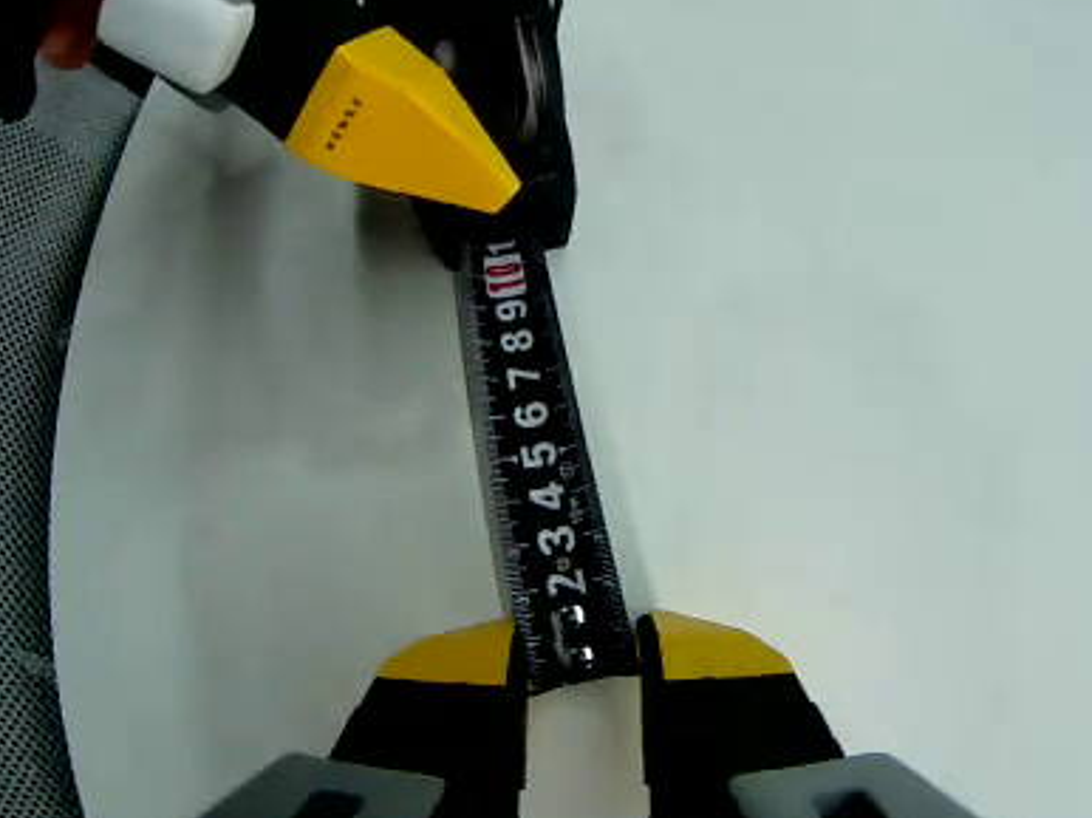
Estimate depth: the tape measure. Give it in centimeters. Answer: Around 11.7 centimetres.
What gripper opening do I need for the tape measure (centimeters)? Answer: Around 2.2 centimetres.
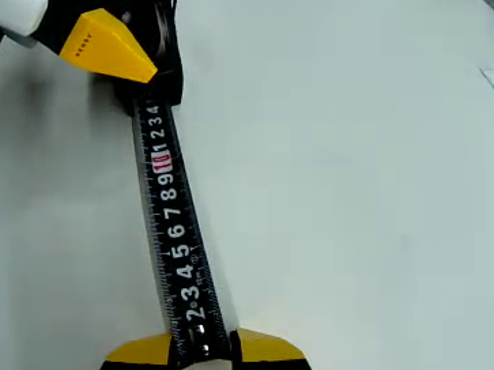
Estimate depth: the tape measure. Give it in centimeters. Answer: Around 12.0 centimetres.
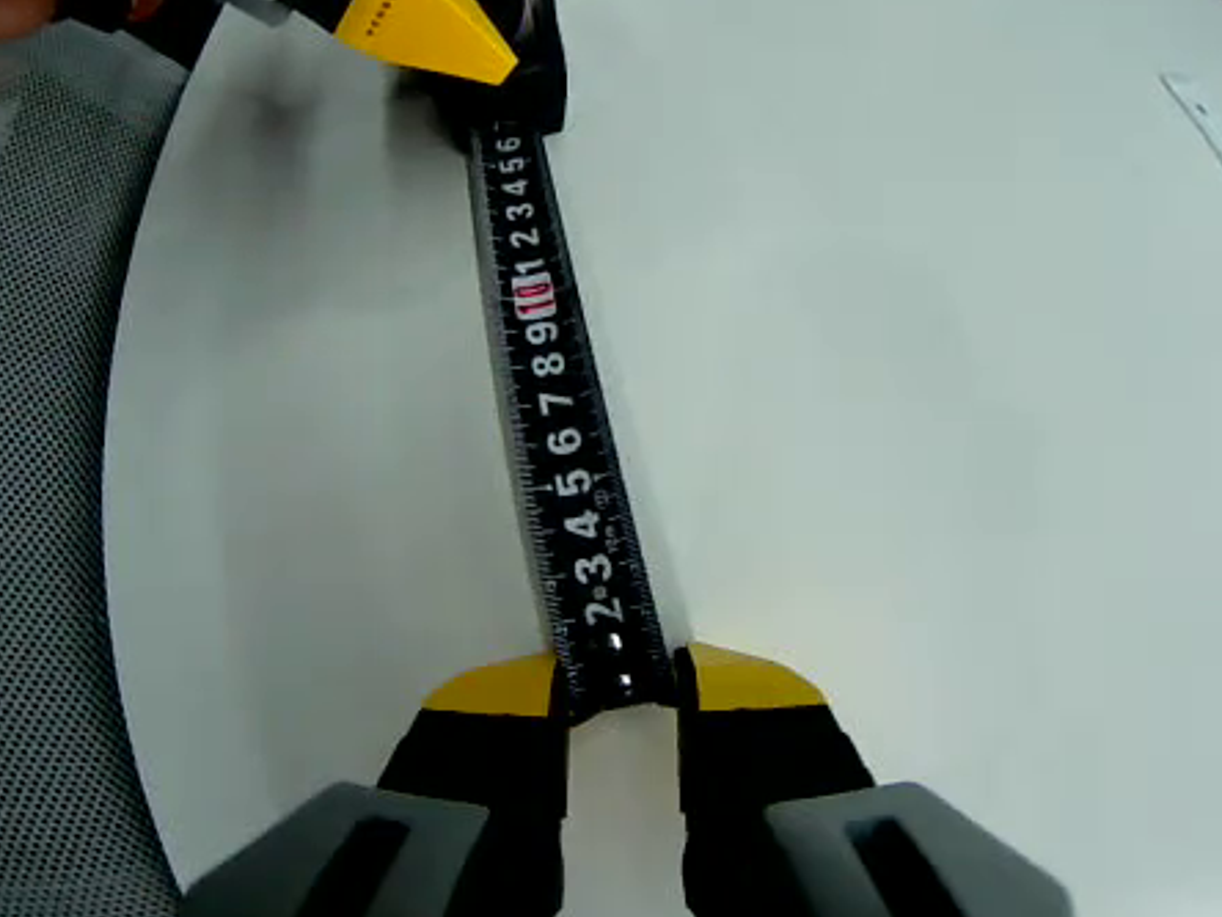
Estimate depth: the black tape measure. Give it in centimeters. Answer: Around 12.0 centimetres.
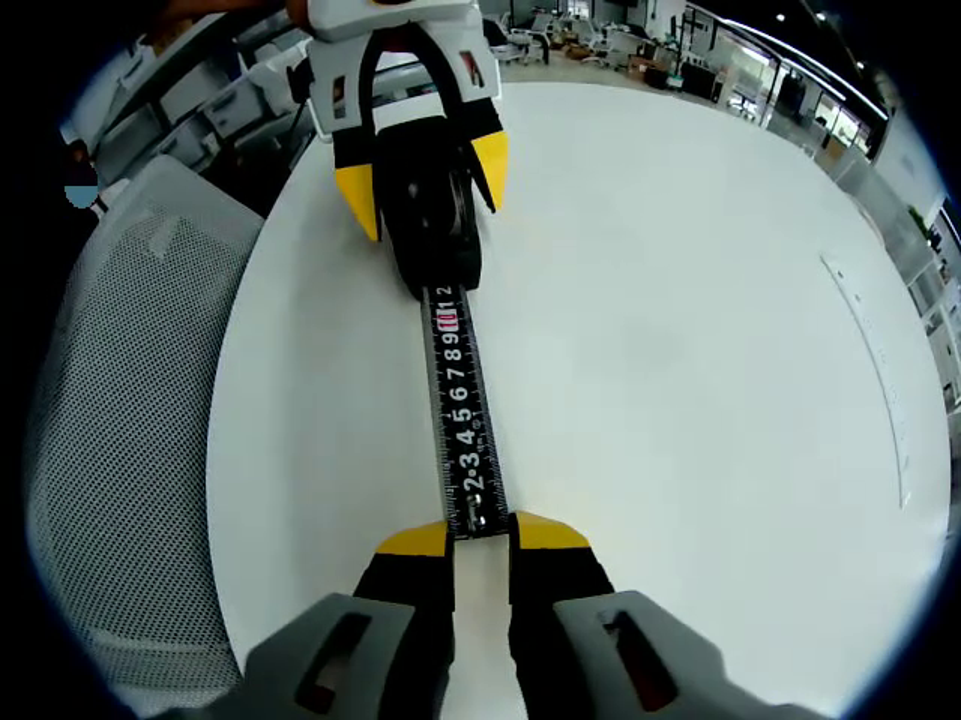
Estimate depth: the black tape measure at (475, 503). Give it in centimeters. Answer: Around 11.4 centimetres.
